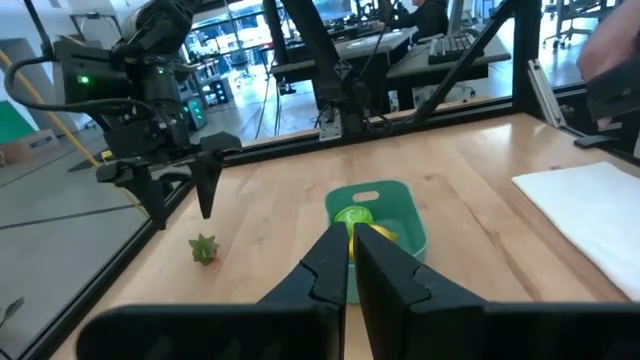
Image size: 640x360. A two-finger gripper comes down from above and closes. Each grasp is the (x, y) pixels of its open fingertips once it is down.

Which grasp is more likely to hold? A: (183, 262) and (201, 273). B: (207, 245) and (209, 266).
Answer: B

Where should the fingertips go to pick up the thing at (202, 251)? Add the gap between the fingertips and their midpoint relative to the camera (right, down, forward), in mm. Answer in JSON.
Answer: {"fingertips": [[177, 267], [236, 242]], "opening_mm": 81, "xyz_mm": [-155, 96, 436]}

